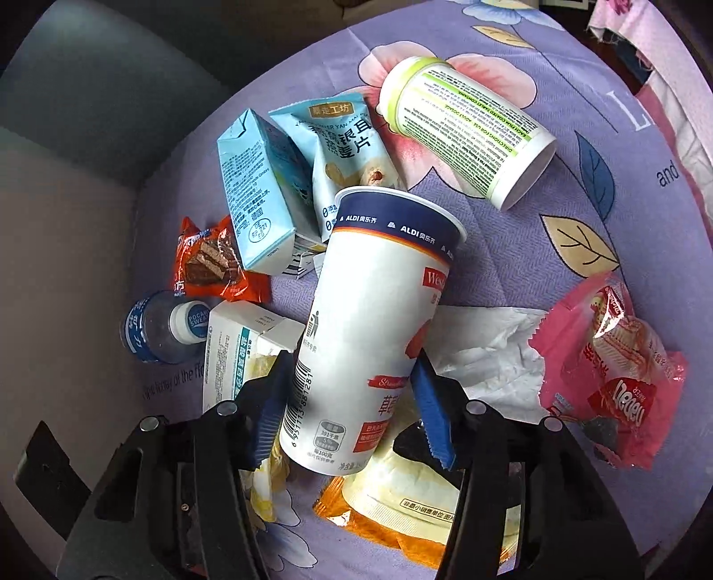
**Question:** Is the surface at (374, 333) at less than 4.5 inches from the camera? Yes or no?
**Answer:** yes

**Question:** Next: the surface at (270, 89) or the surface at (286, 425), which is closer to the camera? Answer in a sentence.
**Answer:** In the depth comparison of the surface at (270, 89) and the surface at (286, 425), the closer one is the surface at (286, 425).

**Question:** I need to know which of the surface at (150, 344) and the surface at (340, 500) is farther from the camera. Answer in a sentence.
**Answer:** Of the surface at (150, 344) and the surface at (340, 500), the camera is farther from the surface at (150, 344).

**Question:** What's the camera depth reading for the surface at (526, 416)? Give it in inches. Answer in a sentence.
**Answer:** As far as I can tell, the surface at (526, 416) is 4.1 inches from the camera.

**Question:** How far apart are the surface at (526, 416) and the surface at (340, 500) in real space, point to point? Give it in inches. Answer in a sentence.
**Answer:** Going straight from the surface at (526, 416) to the surface at (340, 500) covers 4.2 inches.

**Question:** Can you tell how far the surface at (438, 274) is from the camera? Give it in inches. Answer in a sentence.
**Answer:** From the lens, the surface at (438, 274) is about 3.7 inches away.

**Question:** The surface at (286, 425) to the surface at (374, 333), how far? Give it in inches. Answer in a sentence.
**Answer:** The estimated distance from the surface at (374, 333) to the surface at (286, 425) is 2.2 inches.

